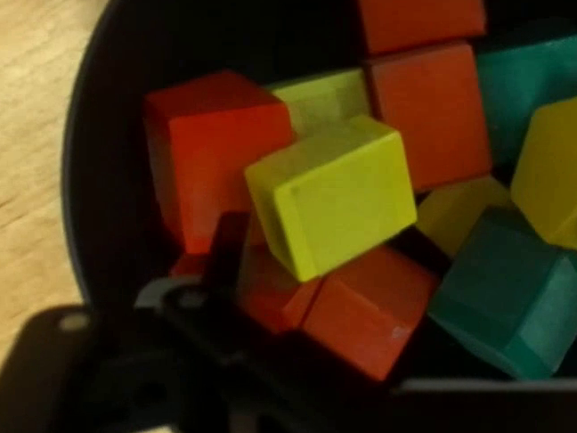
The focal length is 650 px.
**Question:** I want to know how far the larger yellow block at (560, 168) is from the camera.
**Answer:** about 6.5 inches

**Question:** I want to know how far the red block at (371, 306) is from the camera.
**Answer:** about 7.2 inches

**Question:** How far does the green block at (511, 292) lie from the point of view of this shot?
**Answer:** about 7.0 inches

